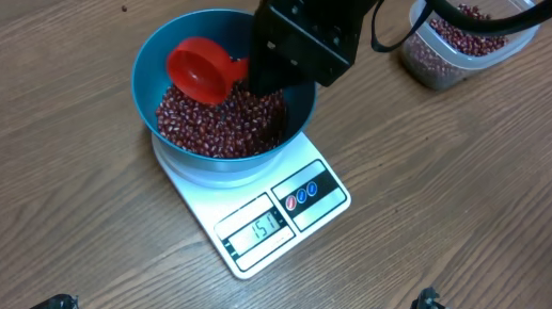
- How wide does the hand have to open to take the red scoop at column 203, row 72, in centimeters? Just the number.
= 6.3
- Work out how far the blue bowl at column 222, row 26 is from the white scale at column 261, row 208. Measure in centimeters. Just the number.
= 18.9
